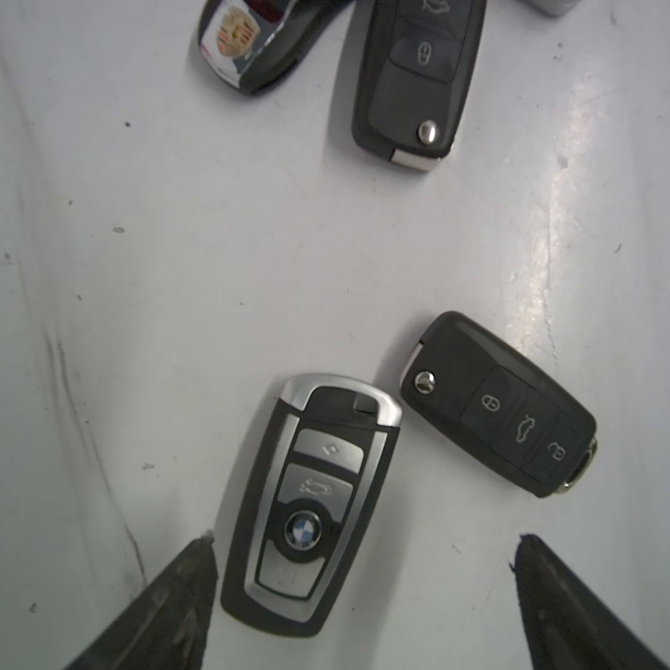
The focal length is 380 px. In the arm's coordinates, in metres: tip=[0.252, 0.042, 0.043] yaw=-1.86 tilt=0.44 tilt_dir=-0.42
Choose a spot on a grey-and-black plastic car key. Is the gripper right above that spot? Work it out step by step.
Grey-and-black plastic car key: pixel (422, 40)
Where the gripper would land: (353, 509)
Gap right in the picture ≈ 0.021 m
Gap up in the picture ≈ 0.130 m
Picture right, in the arm's axes = (cos(yaw), sin(yaw)) = (cos(-1.86), sin(-1.86)) = (-0.285, -0.958)
Picture up, in the arm's axes = (-sin(yaw), cos(yaw)) = (0.958, -0.285)
Move = gap right × picture right + gap up × picture up = 0.021 × (-0.285, -0.958) + 0.130 × (0.958, -0.285) = (0.119, -0.057) m
Target = tip + move = (0.252, 0.042) + (0.119, -0.057) = (0.371, -0.015) m
Length of the move = √(0.119² + (-0.057)²) = 0.132 m
Lined up (within 0.02 m)? 0.132 ≥ 0.02, so no
